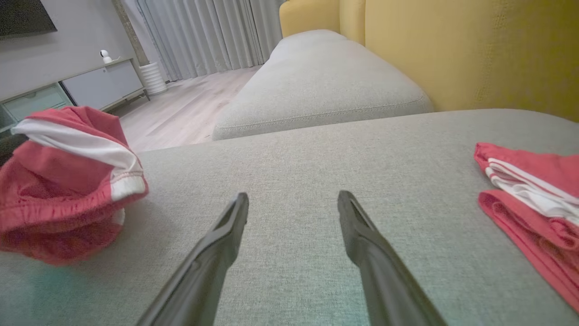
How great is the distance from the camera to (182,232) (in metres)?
0.203

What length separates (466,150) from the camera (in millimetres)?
240

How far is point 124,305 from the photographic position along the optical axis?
0.159 metres

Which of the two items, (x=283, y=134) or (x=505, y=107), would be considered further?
(x=505, y=107)

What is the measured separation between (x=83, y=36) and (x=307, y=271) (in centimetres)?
341.5

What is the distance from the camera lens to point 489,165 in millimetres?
194

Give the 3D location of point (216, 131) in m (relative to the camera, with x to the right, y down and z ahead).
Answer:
(-0.190, -0.131, 0.580)

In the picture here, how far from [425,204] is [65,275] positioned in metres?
0.320

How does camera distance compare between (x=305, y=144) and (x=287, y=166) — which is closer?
(x=287, y=166)

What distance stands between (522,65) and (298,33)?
2327 millimetres

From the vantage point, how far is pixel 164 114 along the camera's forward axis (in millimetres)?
2063

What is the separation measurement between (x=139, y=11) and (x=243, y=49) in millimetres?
1565

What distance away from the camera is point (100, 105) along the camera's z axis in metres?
2.060

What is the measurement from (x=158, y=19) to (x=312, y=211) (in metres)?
4.219

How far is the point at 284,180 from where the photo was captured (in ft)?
0.787

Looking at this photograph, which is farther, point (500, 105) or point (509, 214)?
point (500, 105)

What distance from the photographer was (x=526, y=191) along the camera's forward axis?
16.1 cm

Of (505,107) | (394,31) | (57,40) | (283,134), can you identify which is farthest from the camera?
(57,40)

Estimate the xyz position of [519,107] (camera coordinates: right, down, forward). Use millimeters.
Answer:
(446, -143, 412)

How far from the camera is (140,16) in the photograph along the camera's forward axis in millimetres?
3091

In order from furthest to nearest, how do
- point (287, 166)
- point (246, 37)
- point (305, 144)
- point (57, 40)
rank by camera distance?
point (246, 37) > point (57, 40) > point (305, 144) > point (287, 166)

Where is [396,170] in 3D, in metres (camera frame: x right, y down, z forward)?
(0.108, -0.011, 0.226)

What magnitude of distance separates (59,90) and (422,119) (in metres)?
2.579
